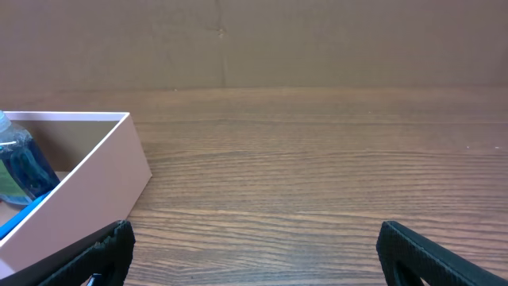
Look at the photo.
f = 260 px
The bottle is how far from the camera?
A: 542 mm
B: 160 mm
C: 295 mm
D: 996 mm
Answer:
C
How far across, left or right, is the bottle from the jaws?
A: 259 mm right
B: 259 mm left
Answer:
B
